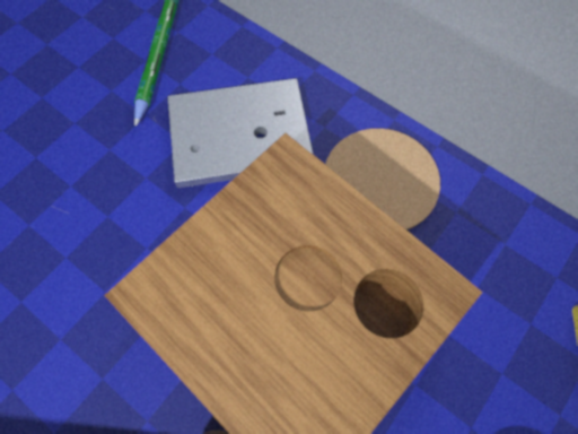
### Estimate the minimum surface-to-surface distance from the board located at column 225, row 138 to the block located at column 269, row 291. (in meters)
0.006

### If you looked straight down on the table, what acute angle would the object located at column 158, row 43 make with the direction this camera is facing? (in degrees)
7

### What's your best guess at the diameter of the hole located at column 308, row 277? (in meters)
0.040

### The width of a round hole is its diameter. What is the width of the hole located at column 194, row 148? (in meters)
0.008

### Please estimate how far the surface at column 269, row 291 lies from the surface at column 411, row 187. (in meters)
0.159

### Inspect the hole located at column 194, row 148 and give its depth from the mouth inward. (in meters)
0.004

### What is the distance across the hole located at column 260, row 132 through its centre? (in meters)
0.012

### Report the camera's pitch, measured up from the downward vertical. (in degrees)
22

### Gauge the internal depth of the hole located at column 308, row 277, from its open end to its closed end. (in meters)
0.005

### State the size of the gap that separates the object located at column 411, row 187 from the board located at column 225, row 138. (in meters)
0.009

